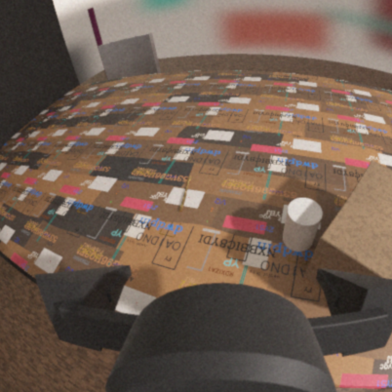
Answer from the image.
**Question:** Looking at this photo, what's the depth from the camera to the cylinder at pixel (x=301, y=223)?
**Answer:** roughly 20.7 cm

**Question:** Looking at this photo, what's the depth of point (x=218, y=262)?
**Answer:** roughly 24.9 cm

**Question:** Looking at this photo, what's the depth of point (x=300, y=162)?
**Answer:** roughly 33.6 cm

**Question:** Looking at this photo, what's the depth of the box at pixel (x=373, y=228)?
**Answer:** roughly 15.9 cm

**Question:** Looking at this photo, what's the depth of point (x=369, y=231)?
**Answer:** roughly 15.8 cm

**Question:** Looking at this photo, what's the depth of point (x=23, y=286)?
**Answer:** roughly 127.6 cm

